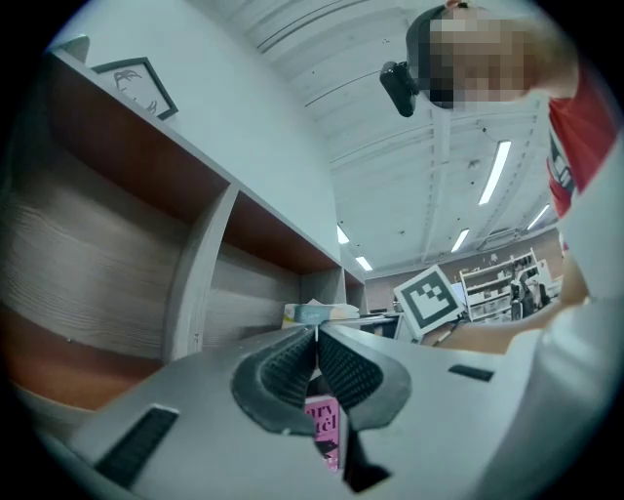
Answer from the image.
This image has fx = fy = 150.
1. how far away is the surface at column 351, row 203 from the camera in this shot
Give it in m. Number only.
2.38
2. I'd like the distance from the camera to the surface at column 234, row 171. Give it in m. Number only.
0.32
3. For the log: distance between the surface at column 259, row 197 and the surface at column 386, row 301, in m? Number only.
5.03
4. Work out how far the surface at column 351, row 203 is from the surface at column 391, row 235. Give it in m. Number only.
1.49
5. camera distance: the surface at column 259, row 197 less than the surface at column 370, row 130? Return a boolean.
true
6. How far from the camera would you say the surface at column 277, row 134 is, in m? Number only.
0.55
